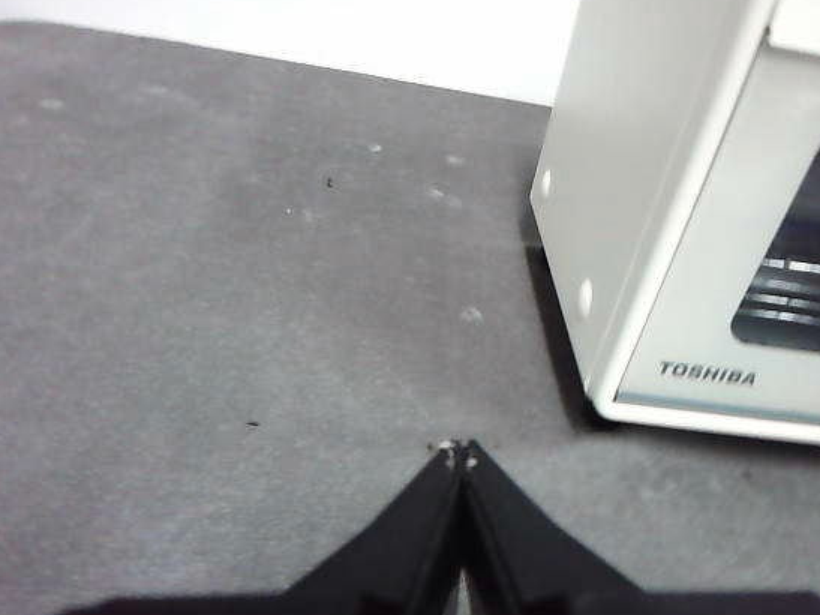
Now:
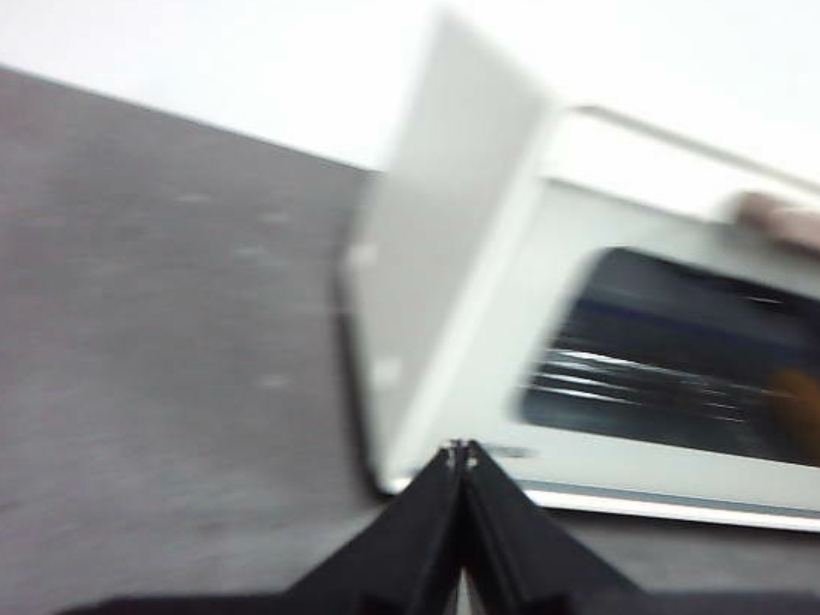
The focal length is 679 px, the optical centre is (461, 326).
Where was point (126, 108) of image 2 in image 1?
[311, 71]
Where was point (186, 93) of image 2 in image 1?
[363, 50]
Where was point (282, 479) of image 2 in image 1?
[486, 405]
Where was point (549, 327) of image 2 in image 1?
[775, 231]
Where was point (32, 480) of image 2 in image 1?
[269, 403]
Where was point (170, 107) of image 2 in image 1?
[349, 65]
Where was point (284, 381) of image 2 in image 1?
[478, 315]
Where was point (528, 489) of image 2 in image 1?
[747, 416]
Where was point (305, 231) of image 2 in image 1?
[484, 172]
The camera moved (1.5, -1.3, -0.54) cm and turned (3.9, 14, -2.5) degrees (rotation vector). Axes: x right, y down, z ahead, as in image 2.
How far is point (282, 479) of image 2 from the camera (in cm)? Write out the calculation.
Same point in image 1: (486, 405)
Lens distortion: small
Without the rotation = (486, 405) rotated by (-3.9, -14, 2.5) degrees = (313, 452)
Parallax in x = 313 − 282 = 31 px
Pixels from centre = 313 − 461 = -148 px
Depth = (focal length × move right − pixels from centre × move ahead) ÷ parallax = (679 × 1.5 − (-148) × (-0.54)) ÷ 31 = (1018.5 − 79.92) ÷ 31 = 938.58 ÷ 31 = 30.3 cm
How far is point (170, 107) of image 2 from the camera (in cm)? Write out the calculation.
Same point in image 1: (349, 65)
Lens distortion: small
Without the rotation = (349, 65) rotated by (-3.9, -14, 2.5) degrees = (184, 92)
Parallax in y = 92 − 107 = -15 px
Pixels from centre = 92 − 326 = -234 px
Depth = (focal length × move down − pixels from centre × move ahead) ÷ parallax = (679 × (-1.3) − (-234) × (-0.54)) ÷ (-15) = (-882.7 − 126.36) ÷ (-15) = -1009.06 ÷ (-15) = 67.3 cm
